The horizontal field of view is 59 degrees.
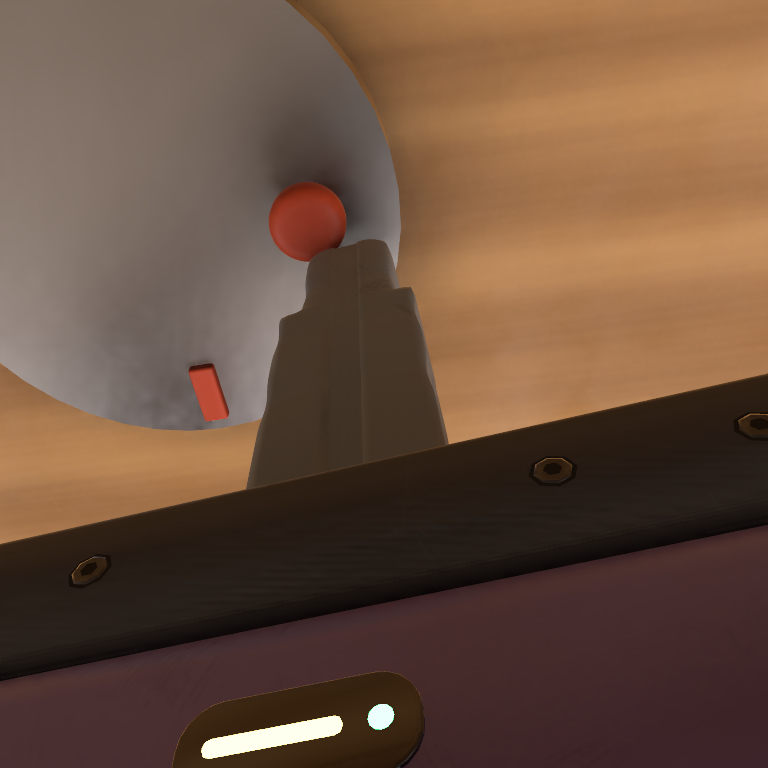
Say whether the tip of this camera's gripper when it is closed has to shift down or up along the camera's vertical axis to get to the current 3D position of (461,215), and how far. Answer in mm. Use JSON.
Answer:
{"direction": "up", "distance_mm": 27}

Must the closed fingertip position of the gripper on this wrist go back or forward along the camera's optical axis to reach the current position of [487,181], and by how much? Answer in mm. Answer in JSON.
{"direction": "forward", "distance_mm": 29}

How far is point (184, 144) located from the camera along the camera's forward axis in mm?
182

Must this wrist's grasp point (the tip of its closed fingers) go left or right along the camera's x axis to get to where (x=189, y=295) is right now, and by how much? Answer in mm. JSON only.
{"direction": "left", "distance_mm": 51}

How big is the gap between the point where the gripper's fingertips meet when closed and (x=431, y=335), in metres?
0.06

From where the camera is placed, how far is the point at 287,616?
0.207 ft

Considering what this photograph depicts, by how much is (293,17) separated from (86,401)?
5.26 inches

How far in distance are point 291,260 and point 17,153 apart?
3.04 inches

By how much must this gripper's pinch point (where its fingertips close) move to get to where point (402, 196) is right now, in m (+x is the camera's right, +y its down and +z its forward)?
(0.013, -0.032, 0.030)

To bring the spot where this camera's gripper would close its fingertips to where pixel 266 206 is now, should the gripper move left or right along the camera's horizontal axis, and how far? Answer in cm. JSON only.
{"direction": "left", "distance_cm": 2.6}

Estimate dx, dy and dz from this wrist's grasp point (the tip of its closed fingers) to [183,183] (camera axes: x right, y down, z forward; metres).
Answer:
(-0.048, -0.029, 0.003)

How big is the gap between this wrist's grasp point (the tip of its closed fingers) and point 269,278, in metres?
0.03

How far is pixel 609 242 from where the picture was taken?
224 mm

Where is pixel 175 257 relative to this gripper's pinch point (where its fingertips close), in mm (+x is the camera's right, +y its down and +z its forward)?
(-54, -10, 14)

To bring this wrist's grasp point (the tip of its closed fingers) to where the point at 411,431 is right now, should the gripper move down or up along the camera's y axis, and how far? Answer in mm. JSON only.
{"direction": "down", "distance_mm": 33}

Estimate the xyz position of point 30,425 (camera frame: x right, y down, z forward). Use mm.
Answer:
(-131, 15, 252)

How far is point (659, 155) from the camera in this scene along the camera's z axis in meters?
0.21

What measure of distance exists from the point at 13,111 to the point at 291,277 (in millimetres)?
83

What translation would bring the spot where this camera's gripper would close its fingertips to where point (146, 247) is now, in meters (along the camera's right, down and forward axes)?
(-0.062, -0.013, 0.012)

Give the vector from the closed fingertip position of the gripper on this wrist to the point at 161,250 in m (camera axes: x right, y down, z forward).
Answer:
(-0.057, -0.012, 0.013)
